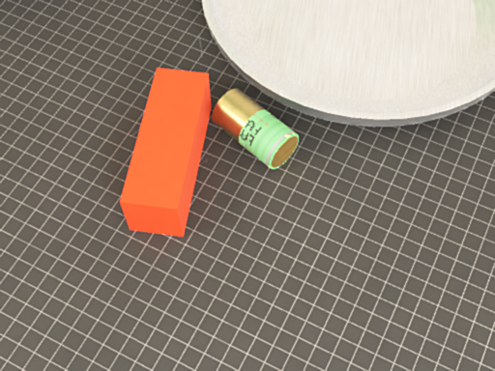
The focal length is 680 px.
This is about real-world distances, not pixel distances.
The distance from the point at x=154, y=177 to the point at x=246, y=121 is 2.7 inches.
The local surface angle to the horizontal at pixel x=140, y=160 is 0°.
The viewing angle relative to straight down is 30°.
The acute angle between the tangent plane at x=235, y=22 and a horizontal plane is 24°.
